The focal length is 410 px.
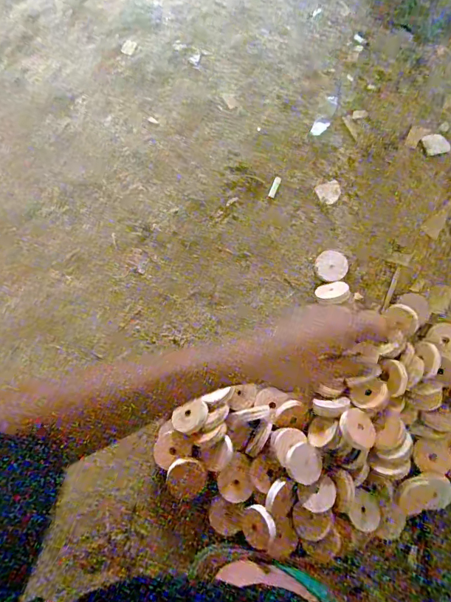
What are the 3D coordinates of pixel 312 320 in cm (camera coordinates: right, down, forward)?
(13.4, 3.0, 62.4)

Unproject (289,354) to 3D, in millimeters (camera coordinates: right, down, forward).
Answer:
(96, 80, 608)

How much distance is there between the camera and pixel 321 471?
1.768ft

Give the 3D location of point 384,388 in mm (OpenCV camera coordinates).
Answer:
(218, 120, 558)

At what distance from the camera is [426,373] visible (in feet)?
1.85

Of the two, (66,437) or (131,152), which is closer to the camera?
(66,437)

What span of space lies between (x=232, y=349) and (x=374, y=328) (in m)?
0.21

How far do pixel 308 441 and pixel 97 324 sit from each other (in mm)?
350

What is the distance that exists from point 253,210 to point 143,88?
32.2 centimetres

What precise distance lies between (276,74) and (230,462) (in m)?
0.66

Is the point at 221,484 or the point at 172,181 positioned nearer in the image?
the point at 221,484

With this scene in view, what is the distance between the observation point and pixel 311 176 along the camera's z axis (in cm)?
69.1

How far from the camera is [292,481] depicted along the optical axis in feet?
1.77

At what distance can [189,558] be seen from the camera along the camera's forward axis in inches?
19.97

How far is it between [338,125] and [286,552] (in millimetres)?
652

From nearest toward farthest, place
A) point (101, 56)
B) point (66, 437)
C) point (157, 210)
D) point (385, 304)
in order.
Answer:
point (66, 437) < point (385, 304) < point (157, 210) < point (101, 56)

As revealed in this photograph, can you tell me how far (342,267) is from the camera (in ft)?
2.12

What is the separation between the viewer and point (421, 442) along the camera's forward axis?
55.0cm

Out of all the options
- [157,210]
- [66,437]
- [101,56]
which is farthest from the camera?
[101,56]

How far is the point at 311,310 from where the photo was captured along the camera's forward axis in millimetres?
629

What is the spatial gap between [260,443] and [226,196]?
394mm

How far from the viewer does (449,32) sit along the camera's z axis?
26.78 inches

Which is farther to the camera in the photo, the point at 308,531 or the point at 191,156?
the point at 191,156
